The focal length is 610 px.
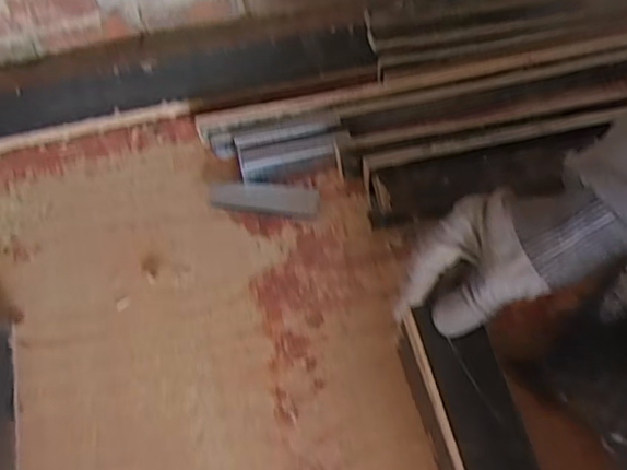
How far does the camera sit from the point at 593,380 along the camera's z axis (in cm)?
41.2

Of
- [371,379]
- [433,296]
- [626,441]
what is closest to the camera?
[626,441]

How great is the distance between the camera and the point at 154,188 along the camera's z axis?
1.882ft

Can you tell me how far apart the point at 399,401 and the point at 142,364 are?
205 mm

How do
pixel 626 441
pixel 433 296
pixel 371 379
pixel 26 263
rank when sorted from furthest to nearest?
1. pixel 26 263
2. pixel 371 379
3. pixel 433 296
4. pixel 626 441

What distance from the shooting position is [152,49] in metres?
0.680

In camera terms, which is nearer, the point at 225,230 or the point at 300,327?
the point at 300,327

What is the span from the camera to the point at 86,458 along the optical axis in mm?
452

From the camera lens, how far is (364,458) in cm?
44.2

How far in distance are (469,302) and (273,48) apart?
37.3 cm

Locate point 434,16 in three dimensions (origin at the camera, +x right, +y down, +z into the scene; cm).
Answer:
(12.7, -22.9, 64.0)

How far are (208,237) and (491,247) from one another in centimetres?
26.4

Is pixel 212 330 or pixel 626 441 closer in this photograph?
pixel 626 441

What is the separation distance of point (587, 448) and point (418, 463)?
12.0 cm

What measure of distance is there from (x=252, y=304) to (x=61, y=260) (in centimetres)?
17.8

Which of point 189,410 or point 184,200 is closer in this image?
point 189,410

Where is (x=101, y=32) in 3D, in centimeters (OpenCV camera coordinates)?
(-24.5, -23.3, 70.1)

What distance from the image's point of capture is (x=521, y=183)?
0.532 m

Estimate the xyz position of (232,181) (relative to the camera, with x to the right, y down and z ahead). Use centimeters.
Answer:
(-7.8, -5.1, 58.4)

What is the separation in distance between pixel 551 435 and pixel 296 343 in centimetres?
20.3

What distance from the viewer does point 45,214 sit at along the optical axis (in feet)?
1.878

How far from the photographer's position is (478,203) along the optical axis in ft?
1.367

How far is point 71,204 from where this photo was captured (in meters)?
0.574
